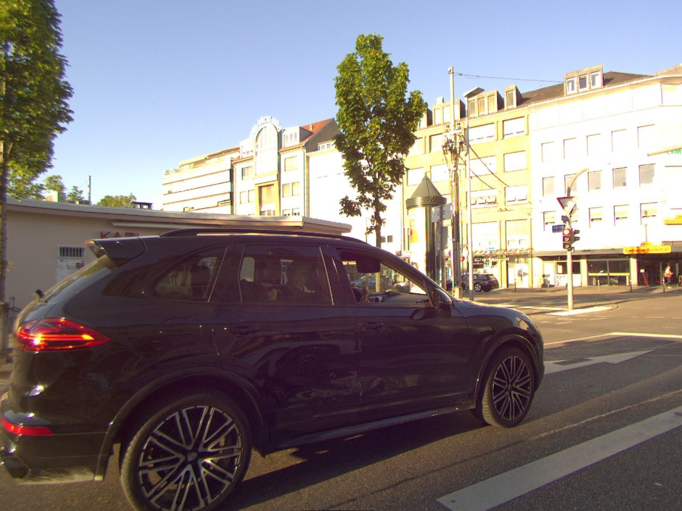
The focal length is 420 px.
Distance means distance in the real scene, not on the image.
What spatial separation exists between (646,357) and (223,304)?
7182 mm

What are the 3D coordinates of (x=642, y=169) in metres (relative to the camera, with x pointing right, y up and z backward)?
(26.77, 7.38, -37.62)

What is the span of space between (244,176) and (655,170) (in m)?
47.2

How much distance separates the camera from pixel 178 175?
68.7m

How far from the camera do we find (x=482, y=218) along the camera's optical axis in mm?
41897

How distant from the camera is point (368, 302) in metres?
3.87

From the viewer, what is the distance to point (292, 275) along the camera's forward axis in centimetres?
298

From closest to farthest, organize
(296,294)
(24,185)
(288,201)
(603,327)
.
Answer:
1. (296,294)
2. (603,327)
3. (24,185)
4. (288,201)

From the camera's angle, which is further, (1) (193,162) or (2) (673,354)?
(1) (193,162)

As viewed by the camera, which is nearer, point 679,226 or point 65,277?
point 65,277

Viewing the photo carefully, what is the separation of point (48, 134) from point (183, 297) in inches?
341

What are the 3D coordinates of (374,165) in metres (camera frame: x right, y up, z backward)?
(0.94, 2.42, -11.80)

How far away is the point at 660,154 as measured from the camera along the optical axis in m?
34.1

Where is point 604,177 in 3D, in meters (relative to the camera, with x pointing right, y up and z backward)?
(22.56, 6.39, -36.19)

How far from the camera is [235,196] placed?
200 ft

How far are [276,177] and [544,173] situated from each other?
107ft

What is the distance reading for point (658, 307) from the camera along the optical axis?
15.8 m

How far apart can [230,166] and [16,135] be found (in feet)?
186

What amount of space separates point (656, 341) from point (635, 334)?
1.14 metres

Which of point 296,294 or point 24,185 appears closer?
point 296,294

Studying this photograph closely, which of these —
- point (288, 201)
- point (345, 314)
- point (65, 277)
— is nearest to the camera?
point (65, 277)

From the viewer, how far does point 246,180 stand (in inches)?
2356

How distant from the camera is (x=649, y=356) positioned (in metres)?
6.95
